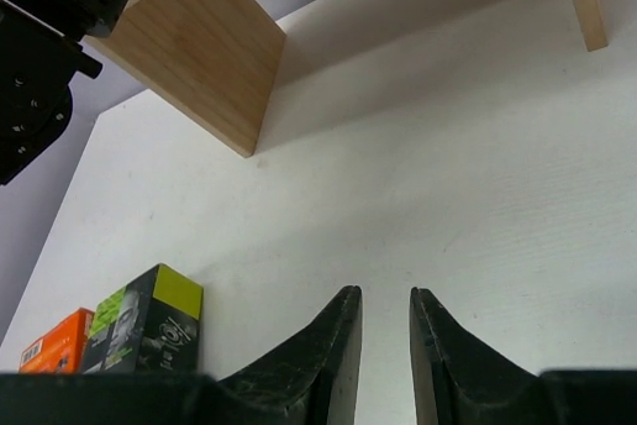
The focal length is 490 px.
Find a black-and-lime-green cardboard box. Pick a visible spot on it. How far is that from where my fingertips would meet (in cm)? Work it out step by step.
Where the fingertips would meet: pixel (376, 289), depth: about 14.9 cm
Black-and-lime-green cardboard box: pixel (146, 325), depth: about 41.9 cm
Forward = object depth - fingertip depth = 41.9 - 14.9 = 27.0 cm
Right of the fingertips: about -20.5 cm
Down from the fingertips: about 6.6 cm
Total distance = sqrt(forward^2 + right^2 + down^2) = sqrt(27.0^2 + (-20.5)^2 + 6.6^2) = 34.5 cm
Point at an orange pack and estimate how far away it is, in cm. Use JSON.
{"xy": [56, 352], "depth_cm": 50.9}
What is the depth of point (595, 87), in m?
0.360
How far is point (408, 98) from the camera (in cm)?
46.5
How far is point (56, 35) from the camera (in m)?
0.241
